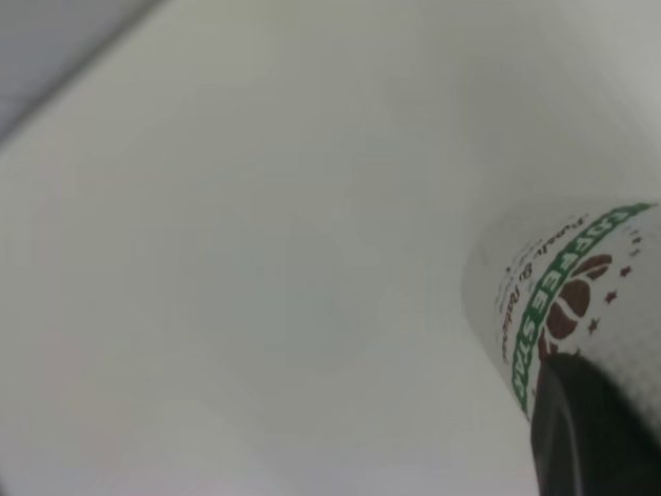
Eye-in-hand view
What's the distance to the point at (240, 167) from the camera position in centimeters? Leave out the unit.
43.9
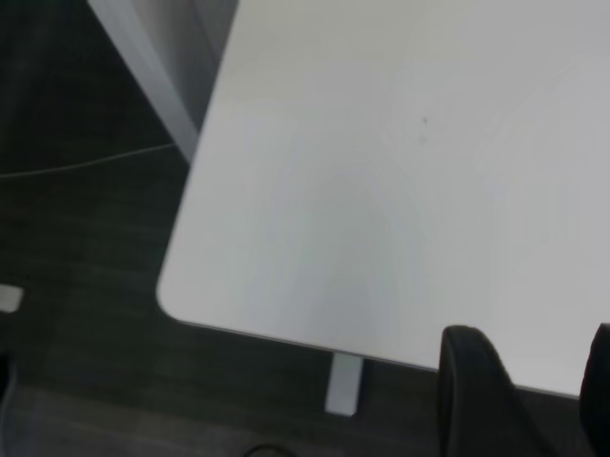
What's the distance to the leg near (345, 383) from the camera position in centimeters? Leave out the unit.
146.3
